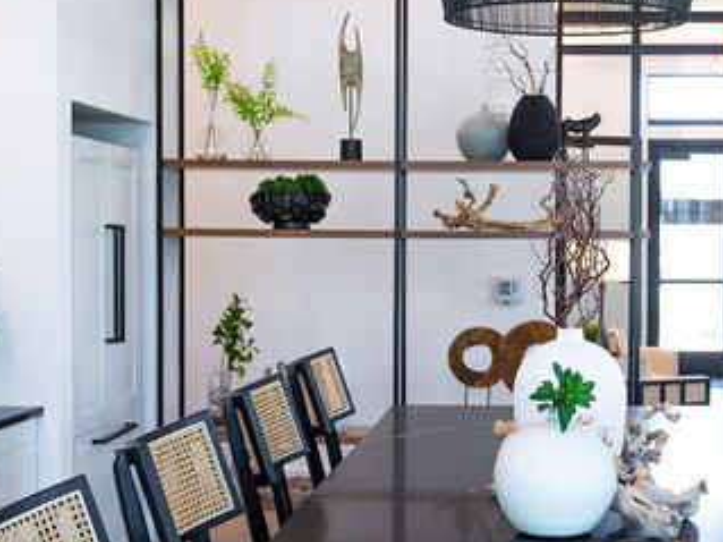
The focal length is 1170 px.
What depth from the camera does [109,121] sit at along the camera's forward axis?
4.96 m

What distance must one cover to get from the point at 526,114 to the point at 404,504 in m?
2.64

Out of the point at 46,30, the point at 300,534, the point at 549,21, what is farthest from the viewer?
the point at 46,30

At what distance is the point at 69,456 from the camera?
409 centimetres

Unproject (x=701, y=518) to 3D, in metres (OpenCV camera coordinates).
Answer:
(0.67, 0.49, 2.24)

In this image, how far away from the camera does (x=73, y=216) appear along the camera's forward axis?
4125 millimetres

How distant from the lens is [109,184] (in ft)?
14.9

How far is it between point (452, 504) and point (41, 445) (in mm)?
2074

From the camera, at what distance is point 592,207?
9.08 feet

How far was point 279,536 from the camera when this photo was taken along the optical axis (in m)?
2.15

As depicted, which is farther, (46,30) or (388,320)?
(388,320)

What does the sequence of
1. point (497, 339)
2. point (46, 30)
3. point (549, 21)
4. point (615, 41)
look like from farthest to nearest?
point (615, 41) → point (497, 339) → point (46, 30) → point (549, 21)

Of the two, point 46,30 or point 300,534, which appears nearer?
point 300,534

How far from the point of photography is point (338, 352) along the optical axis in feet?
18.8

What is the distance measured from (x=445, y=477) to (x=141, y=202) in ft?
8.83

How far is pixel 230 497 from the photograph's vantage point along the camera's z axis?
8.05 ft

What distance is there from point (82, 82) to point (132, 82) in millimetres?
558

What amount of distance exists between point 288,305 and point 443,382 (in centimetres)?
85

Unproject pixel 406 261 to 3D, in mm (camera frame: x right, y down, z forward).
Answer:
(217, -43, 5551)

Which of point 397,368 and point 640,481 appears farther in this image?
point 397,368

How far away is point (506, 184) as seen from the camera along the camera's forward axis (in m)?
5.50

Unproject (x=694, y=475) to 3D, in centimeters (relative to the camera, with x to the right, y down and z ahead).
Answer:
(77, 47, 265)

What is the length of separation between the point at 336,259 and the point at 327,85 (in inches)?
33.3
